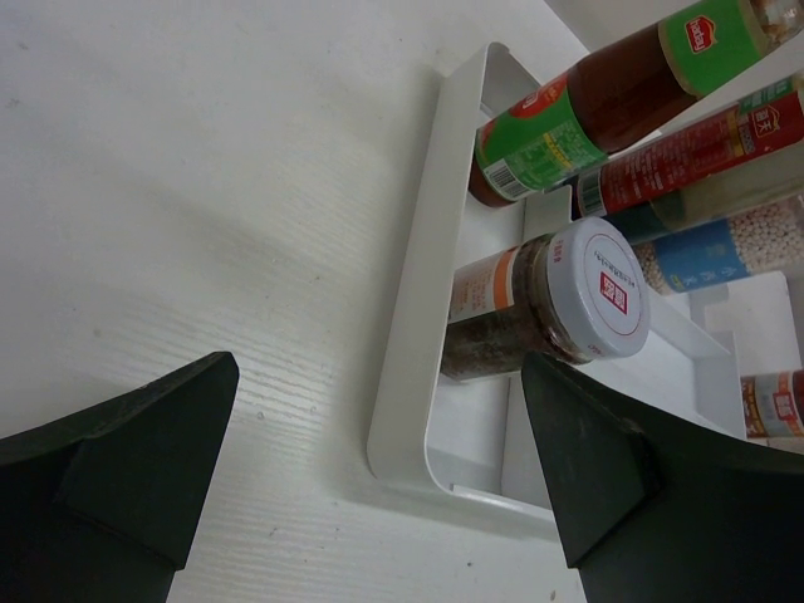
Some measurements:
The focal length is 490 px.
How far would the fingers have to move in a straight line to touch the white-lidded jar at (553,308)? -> 3.3 inches.
